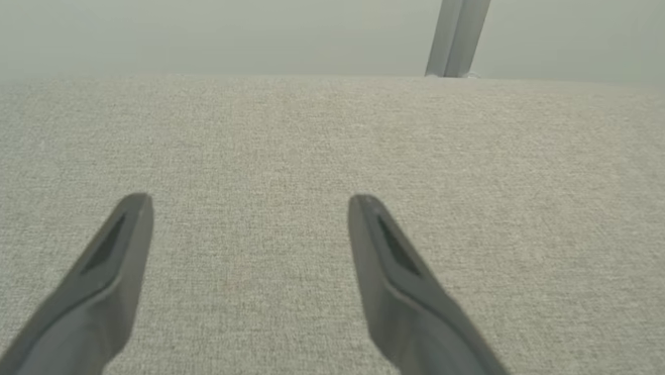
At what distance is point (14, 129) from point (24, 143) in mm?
26

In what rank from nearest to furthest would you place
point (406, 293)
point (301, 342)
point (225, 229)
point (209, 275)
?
1. point (406, 293)
2. point (301, 342)
3. point (209, 275)
4. point (225, 229)

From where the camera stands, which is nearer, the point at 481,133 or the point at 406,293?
the point at 406,293

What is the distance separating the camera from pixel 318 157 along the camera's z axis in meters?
0.322

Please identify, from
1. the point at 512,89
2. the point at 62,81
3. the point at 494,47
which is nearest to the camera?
the point at 62,81

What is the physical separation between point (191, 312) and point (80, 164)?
0.144 metres

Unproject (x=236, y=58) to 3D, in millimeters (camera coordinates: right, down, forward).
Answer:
(-141, -197, 729)

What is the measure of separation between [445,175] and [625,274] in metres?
0.102

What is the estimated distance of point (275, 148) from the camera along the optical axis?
32.6 centimetres

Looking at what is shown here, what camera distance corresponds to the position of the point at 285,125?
35.4cm

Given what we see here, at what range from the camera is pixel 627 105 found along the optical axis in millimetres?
452

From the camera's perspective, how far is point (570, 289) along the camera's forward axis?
254 millimetres

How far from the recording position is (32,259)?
22.4cm

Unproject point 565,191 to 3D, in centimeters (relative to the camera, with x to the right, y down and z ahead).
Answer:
(13.5, 0.2, 31.8)

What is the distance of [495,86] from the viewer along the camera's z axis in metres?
0.470

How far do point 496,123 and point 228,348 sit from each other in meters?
0.270

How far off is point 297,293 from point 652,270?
17.7 cm

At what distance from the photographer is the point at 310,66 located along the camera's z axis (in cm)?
75.9

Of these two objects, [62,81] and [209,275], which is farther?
[62,81]

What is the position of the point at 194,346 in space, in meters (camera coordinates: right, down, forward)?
(-0.057, 0.066, 0.201)

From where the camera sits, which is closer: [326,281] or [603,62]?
[326,281]

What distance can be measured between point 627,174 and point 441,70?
50.1 centimetres

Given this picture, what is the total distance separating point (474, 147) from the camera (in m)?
0.353
